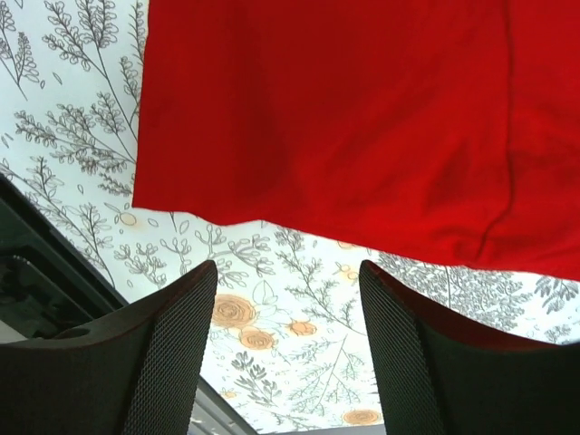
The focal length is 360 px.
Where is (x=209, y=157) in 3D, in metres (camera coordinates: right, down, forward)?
(-0.038, -0.030, 0.167)

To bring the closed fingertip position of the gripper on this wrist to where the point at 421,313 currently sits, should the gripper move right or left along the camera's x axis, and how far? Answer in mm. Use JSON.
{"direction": "right", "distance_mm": 34}

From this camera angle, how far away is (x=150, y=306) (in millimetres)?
93

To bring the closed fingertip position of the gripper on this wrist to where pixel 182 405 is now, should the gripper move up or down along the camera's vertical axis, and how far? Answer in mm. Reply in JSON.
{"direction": "down", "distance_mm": 35}

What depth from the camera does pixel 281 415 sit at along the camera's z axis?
1.218 feet

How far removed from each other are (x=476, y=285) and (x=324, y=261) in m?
0.100

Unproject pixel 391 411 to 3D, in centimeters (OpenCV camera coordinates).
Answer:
(3.0, 5.6, 10.5)

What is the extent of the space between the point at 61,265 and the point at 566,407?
0.258 metres

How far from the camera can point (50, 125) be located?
0.162 meters

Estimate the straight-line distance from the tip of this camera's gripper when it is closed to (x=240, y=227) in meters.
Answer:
0.059

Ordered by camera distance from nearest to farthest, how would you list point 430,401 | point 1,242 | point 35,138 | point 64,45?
point 430,401
point 64,45
point 35,138
point 1,242

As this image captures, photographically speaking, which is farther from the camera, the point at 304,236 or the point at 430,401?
the point at 304,236

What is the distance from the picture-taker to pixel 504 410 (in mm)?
54

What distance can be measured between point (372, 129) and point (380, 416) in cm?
32.6

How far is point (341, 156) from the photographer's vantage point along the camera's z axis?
6.52 inches

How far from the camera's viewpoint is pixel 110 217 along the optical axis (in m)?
0.197

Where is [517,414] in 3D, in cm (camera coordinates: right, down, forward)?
(3.3, 2.8, 5.1)

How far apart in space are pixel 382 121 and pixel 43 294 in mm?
241

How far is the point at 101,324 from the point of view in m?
0.081

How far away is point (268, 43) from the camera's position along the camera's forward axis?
5.36 inches

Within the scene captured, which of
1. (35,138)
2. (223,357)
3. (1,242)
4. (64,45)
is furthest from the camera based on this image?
(223,357)

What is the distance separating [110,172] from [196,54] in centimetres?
7.8

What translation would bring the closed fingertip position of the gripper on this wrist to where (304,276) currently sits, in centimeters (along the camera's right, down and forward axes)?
(1.1, 1.6, 7.6)

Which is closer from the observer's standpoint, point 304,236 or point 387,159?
point 387,159

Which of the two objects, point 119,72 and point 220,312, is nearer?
point 119,72

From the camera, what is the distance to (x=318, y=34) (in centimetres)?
13.4

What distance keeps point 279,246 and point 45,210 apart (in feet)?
0.432
